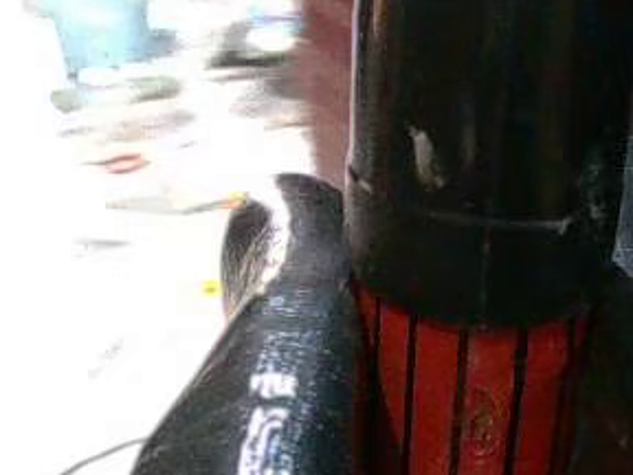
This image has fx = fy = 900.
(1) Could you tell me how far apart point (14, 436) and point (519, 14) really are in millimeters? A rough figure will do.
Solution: 1251 millimetres
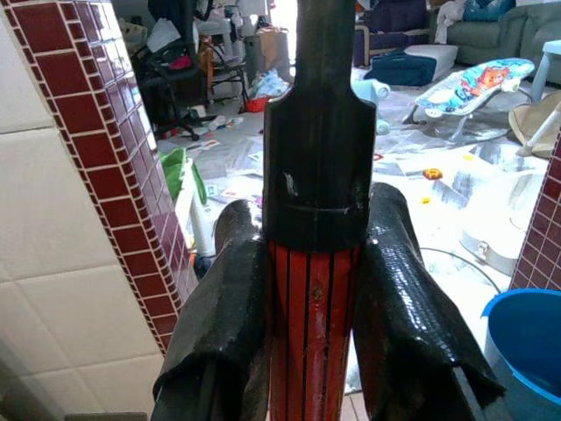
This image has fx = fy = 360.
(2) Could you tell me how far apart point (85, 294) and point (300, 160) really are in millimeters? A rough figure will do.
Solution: 652 millimetres
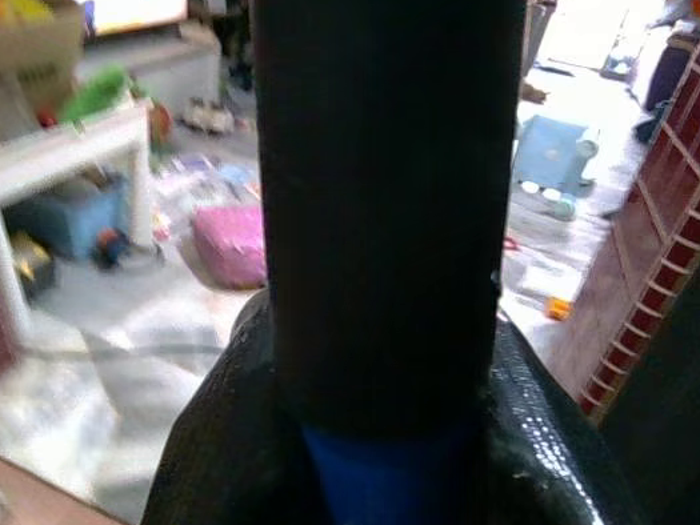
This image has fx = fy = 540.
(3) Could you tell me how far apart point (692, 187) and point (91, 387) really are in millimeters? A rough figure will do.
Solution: 981 millimetres
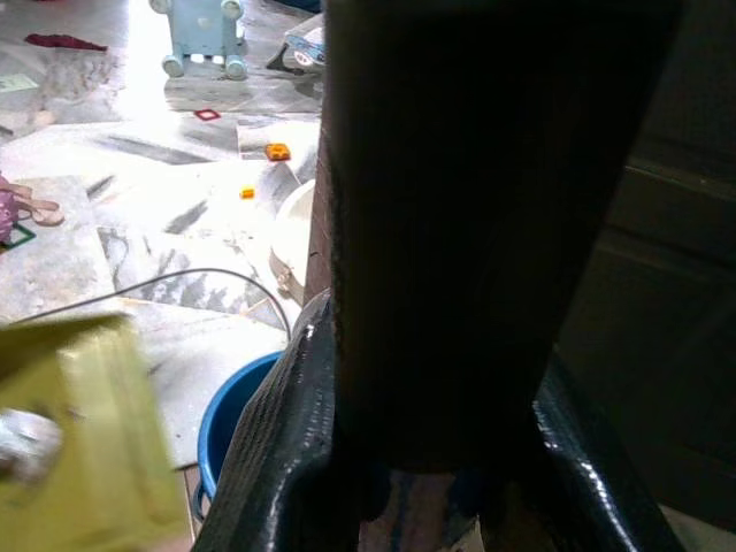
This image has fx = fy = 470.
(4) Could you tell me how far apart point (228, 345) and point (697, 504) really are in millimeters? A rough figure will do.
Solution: 927 millimetres
